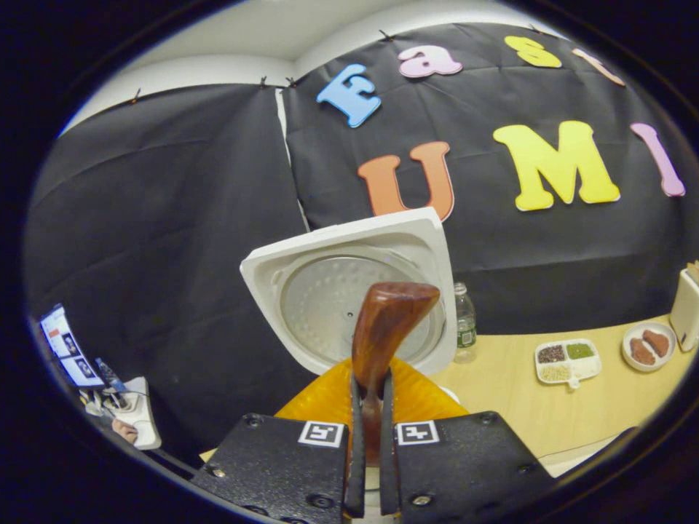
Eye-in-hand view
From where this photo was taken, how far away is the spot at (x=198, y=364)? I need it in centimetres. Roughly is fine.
67
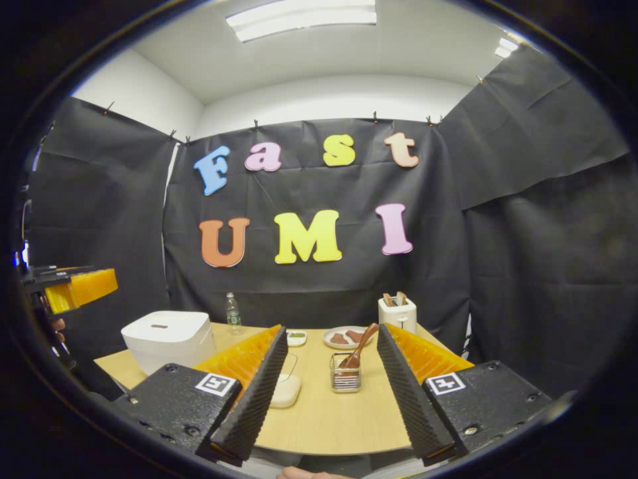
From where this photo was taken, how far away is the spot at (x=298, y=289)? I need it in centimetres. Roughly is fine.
107
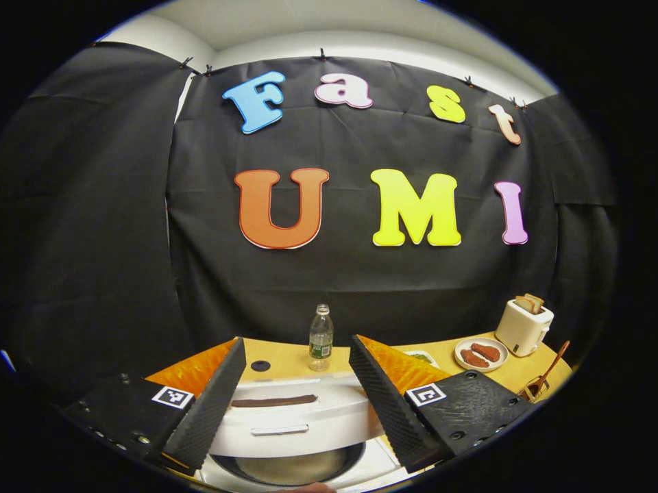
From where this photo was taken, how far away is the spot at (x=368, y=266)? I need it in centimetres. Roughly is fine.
67
